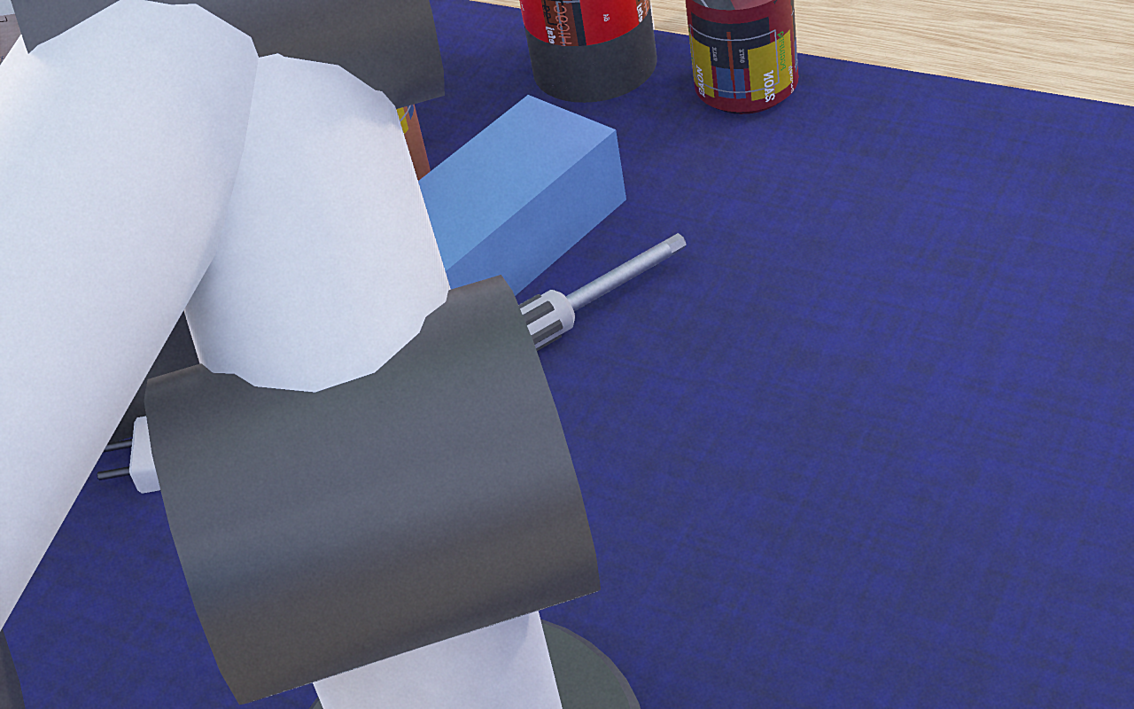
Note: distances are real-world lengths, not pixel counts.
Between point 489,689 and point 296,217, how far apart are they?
176mm

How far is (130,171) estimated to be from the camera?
0.496 m

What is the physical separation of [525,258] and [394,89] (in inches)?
14.09

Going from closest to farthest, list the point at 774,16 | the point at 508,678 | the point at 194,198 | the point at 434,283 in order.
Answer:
the point at 194,198
the point at 434,283
the point at 508,678
the point at 774,16

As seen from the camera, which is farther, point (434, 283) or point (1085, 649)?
point (1085, 649)

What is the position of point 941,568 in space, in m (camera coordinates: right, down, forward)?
(0.161, 0.092, 0.750)

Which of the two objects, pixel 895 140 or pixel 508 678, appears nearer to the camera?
pixel 508 678

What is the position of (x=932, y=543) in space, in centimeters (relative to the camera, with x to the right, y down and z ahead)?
(15.9, 8.3, 76.0)

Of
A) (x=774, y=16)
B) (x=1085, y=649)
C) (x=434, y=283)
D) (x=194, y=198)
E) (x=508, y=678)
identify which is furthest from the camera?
(x=774, y=16)

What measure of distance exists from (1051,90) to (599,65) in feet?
3.610

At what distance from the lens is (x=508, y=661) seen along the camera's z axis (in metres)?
0.593

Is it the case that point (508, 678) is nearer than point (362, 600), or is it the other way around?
point (362, 600)

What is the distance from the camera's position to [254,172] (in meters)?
0.526

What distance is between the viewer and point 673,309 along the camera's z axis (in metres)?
0.892

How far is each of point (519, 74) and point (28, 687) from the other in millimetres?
479

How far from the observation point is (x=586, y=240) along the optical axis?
941 millimetres

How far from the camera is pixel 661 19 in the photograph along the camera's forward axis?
218.6cm

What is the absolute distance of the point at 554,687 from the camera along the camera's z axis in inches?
25.34

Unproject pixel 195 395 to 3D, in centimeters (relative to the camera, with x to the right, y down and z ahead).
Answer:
(-11.4, 1.3, 53.2)

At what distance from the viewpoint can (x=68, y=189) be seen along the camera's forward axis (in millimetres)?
486

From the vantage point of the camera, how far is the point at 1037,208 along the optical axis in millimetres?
908

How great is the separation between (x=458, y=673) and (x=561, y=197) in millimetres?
388
